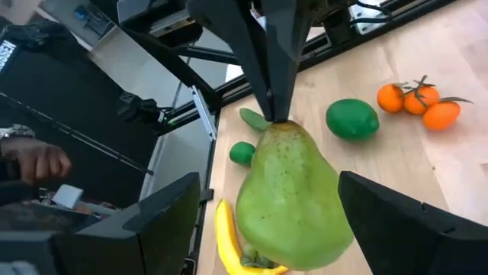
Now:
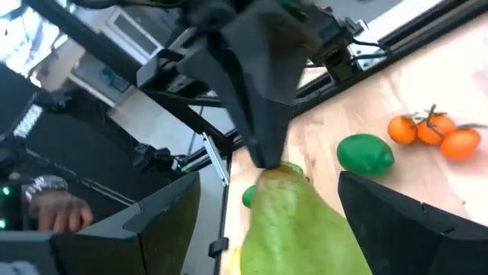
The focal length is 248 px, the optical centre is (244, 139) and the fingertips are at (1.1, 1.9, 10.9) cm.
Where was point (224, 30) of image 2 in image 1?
out of view
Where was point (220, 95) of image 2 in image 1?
[233, 44]
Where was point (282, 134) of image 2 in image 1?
[291, 90]
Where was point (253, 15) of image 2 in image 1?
out of view
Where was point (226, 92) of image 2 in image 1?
[241, 43]
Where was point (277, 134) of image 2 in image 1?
[289, 90]
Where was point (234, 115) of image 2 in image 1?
[247, 67]
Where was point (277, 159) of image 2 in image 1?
[286, 114]
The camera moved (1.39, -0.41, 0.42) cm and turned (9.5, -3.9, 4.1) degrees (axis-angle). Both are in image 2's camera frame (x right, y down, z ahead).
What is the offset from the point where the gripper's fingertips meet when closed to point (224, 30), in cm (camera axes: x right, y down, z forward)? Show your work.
In image 1: out of view, so can't triangulate
Depth by eye ≈ 12.7 cm
Right of the camera = (x − centre x) × depth / focal length = (224 − 244) × 12.7 / 248 = -1.0 cm
Down from the camera = (y − centre y) × depth / focal length = (30 − 139) × 12.7 / 248 = -5.6 cm
Offset = (right, down, depth) − fingertips = (-1.0, -5.6, 12.7) − (1.1, 1.9, 10.9) = (-2.1, -7.5, 1.8) cm
Between the fingers? no
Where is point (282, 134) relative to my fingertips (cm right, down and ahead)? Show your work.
In image 1: (291, 90)
Lens distortion: small
Without the rotation = (291, 90) rotated by (-9.5, 3.9, -4.1) degrees = (305, 128)
Disparity in x = 305 − 282 = 23 px
Pixels from centre = 305 − 244 = 61 px
Depth = (focal length × move right − pixels from centre × move ahead) / disparity = (248 × 1.39 − 61 × 0.42) / 23 = (344.72 − 25.62) / 23 = 319.1 / 23 = 13.9 cm
Right of the camera = (x − centre x) × depth / focal length = (282 − 244) × 13.9 / 248 = 2.1 cm
Down from the camera = (y − centre y) × depth / focal length = (134 − 139) × 13.9 / 248 = -0.3 cm
Offset = (right, down, depth) − fingertips = (2.1, -0.3, 13.9) − (1.1, 1.9, 10.9) = (1.0, -2.2, 3.0) cm
Between the fingers? no
